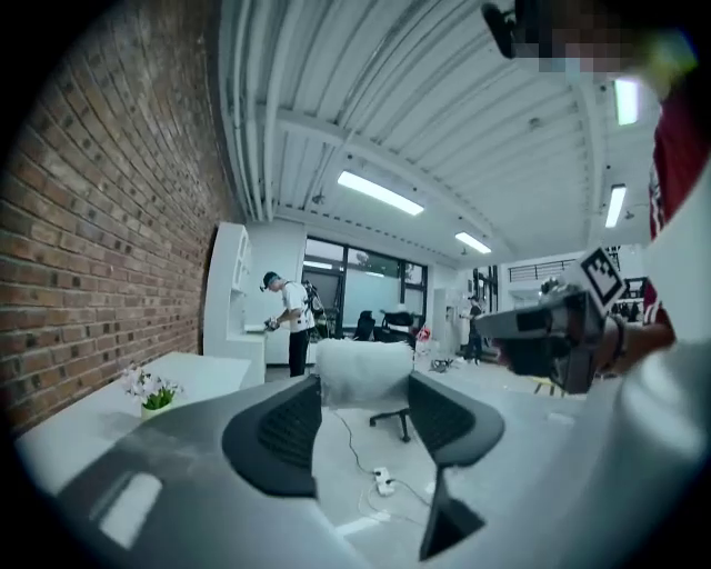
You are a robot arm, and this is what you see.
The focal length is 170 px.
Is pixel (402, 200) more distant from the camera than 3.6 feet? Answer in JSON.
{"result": true}
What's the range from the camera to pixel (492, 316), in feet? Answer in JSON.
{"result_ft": 0.5}
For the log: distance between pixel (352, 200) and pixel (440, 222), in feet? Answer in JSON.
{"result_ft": 5.5}
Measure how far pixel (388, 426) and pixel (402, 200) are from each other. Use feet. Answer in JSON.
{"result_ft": 8.1}
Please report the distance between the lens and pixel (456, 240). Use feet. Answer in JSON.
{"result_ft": 11.4}
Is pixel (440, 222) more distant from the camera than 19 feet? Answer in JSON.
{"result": false}
